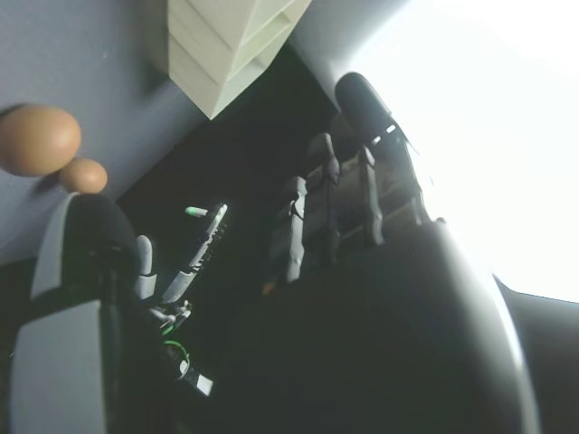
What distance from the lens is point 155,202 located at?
877 millimetres

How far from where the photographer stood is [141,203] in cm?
87.7
